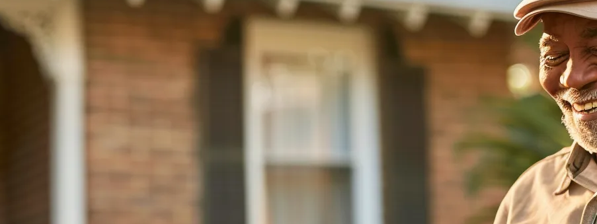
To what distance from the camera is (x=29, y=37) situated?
29.9 ft

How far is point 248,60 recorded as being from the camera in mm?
9841

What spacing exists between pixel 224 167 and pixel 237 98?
54 cm

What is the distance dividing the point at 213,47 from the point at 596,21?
7246 millimetres

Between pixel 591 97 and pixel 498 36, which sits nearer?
pixel 591 97

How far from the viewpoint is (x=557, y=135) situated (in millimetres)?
7925

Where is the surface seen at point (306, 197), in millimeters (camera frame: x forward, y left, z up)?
(10015, -63, -675)

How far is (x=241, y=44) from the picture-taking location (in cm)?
969

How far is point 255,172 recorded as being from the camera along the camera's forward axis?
978cm

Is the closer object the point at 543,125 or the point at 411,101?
the point at 543,125

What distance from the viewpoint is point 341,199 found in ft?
33.2

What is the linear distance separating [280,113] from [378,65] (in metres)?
0.90

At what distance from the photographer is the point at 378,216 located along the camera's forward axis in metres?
10.1

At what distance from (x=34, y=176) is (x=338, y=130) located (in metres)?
2.41

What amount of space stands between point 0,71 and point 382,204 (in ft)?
11.1

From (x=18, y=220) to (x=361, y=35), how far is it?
311 centimetres

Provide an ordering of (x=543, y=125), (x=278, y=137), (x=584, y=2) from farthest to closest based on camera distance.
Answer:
(x=278, y=137) → (x=543, y=125) → (x=584, y=2)

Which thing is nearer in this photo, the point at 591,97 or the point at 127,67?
the point at 591,97

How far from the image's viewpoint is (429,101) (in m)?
10.3

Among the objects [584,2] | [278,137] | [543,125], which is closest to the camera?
[584,2]

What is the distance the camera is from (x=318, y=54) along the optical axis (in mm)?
10149

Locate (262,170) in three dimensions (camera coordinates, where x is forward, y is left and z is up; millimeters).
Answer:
(9852, 282, -452)

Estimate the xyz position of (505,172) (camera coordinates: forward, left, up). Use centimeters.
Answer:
(829, -136, -40)
